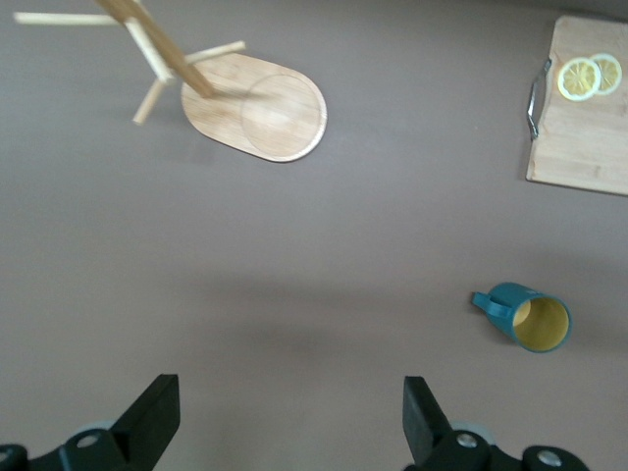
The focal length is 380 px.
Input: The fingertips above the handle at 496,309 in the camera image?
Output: no
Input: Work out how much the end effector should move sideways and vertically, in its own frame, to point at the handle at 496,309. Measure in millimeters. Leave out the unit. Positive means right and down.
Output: [257, 66]
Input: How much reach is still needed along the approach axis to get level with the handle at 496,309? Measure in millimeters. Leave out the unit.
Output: 354
